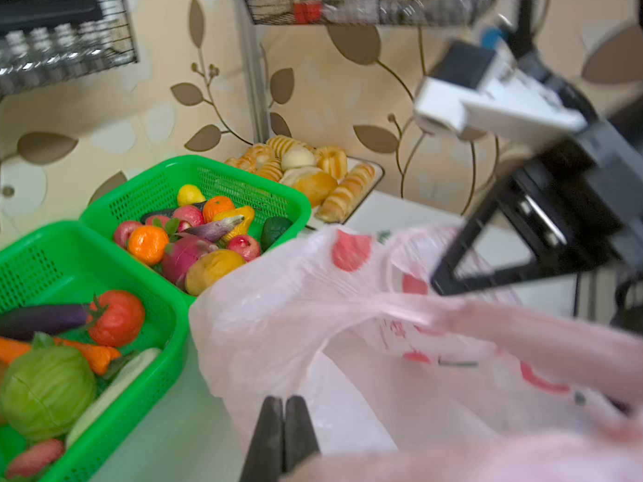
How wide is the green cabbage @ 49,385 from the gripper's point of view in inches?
Approx. 3.6 inches
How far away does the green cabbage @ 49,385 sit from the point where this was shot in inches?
Approx. 13.0 inches
